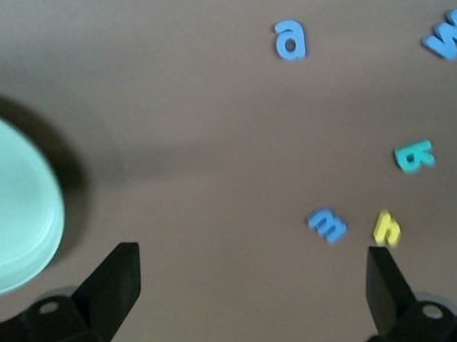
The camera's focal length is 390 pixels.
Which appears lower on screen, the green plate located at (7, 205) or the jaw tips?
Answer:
the jaw tips
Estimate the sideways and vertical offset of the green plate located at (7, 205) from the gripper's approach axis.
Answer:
left by 24.2 cm and down by 3.5 cm
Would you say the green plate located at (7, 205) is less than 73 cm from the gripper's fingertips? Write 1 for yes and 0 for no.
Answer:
1
